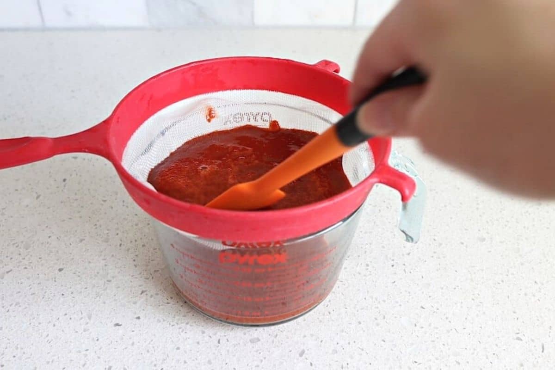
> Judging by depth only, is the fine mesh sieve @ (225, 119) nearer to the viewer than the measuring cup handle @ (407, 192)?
nope
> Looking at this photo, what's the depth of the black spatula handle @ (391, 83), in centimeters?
43.3
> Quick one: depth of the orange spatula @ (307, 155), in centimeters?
51.3
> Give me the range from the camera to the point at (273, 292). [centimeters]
57.8
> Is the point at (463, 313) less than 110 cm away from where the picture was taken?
yep
